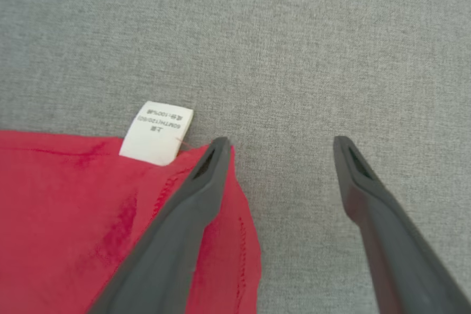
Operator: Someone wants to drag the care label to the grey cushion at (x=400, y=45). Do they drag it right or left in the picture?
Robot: right
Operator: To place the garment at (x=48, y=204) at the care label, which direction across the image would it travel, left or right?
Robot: right
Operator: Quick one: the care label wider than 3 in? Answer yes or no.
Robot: no
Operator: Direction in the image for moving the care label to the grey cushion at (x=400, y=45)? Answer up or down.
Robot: up
